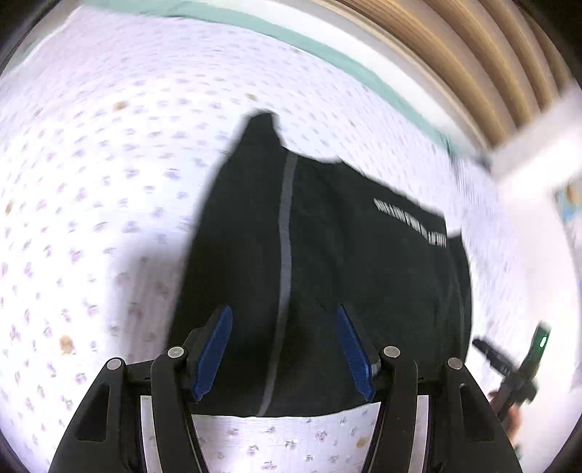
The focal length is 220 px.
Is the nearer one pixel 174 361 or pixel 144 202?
pixel 174 361

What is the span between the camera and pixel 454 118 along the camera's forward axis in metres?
0.643

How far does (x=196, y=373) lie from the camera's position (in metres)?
0.066

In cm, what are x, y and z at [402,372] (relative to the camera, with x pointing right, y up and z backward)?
(4.0, -4.4, -6.2)

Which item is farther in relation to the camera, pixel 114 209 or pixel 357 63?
pixel 357 63

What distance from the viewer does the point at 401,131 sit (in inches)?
23.41

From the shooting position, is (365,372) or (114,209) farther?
(114,209)

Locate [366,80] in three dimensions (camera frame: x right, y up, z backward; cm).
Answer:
(26.9, 56.7, -57.5)

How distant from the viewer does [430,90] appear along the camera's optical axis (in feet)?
1.878

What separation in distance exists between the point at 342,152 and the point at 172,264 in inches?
15.22

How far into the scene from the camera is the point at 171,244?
235mm

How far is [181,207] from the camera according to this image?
255 millimetres

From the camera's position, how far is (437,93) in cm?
57.5

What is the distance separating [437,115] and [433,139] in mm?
123

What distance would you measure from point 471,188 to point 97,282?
109.2cm

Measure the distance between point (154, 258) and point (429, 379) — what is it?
0.261 metres

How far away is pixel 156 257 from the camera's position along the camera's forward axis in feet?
0.730
